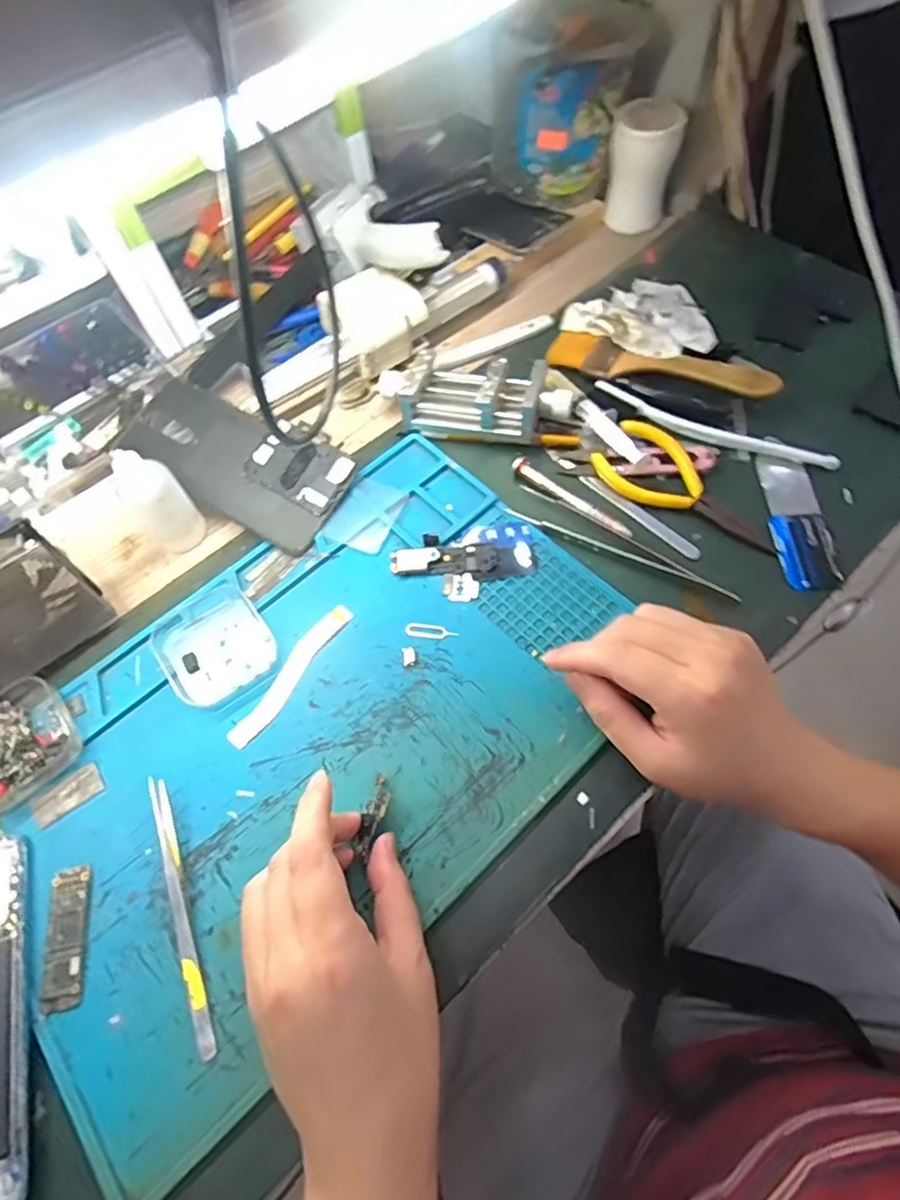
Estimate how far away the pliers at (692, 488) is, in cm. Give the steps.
Opposite edges: (590, 457), (773, 549)
Real span parallel to the image plane: about 13.6 cm
Span in pixels = sqrt((773 - 590)^2 + (549 - 457)^2) = 205 px
Focal length: about 610 px
Depth = focal length * real span / span in pixels = 610 * 13.6 / 205 = 40.5 cm
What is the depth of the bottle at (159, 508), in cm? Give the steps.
Opposite edges: (117, 449), (194, 548)
Real span parallel to the image plane: about 8.2 cm
Span in pixels = sqrt((194 - 117)^2 + (548 - 449)^2) = 125 px
Depth = focal length * real span / span in pixels = 610 * 8.2 / 125 = 40.0 cm
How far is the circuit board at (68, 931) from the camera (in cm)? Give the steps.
Opposite edges: (73, 868), (60, 1013)
Real span parallel to the image plane: about 7.4 cm
Span in pixels = sqrt((73 - 60)^2 + (1013 - 868)^2) = 146 px
Depth = focal length * real span / span in pixels = 610 * 7.4 / 146 = 30.9 cm
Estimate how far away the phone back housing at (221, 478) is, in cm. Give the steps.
Opposite edges: (138, 413), (332, 513)
Real span parallel to the image plane: about 15.4 cm
Span in pixels = sqrt((332 - 138)^2 + (513 - 413)^2) = 218 px
Depth = focal length * real span / span in pixels = 610 * 15.4 / 218 = 43.1 cm
